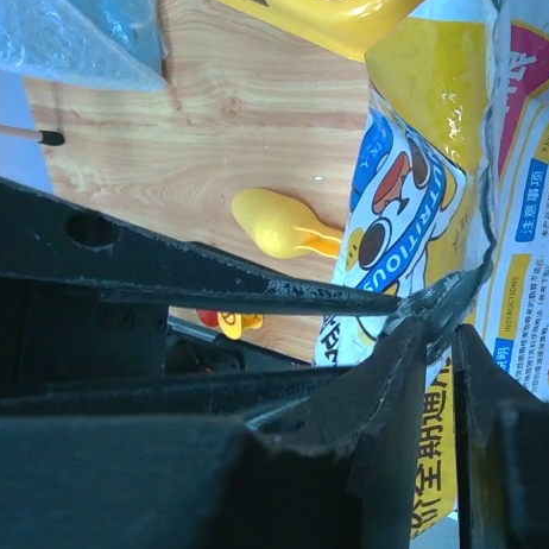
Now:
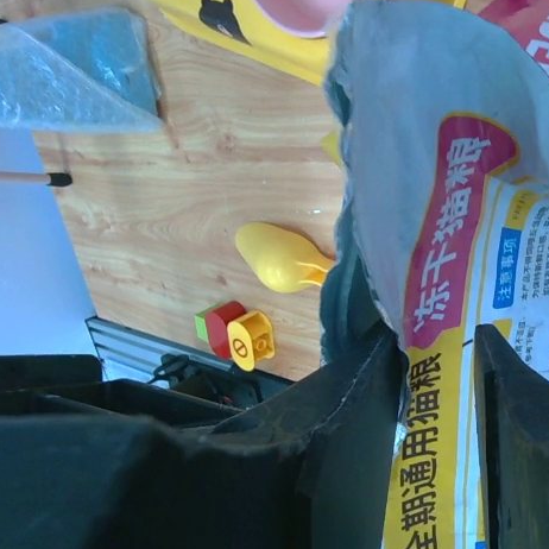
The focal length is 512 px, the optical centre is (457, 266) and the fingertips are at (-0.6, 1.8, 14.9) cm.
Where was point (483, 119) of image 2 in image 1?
[533, 31]
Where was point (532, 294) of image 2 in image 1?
out of view
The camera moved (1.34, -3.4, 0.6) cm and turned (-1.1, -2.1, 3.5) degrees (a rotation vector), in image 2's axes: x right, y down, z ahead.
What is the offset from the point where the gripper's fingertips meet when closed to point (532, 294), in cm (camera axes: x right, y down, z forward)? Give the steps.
Same point in image 1: out of view, so can't triangulate
Depth by eye ≈ 17.5 cm
Right of the camera = (x - centre x) · depth / focal length = (532 - 457) · 17.5 / 512 = 2.6 cm
Down from the camera = (y - centre y) · depth / focal length = (294 - 266) · 17.5 / 512 = 1.0 cm
From the fingertips = (right, down, depth) - fingertips = (2.6, 1.0, 17.5) - (-0.6, 1.8, 14.9) = (3.2, -0.8, 2.6) cm
If I closed now, would that point be between the fingertips? no
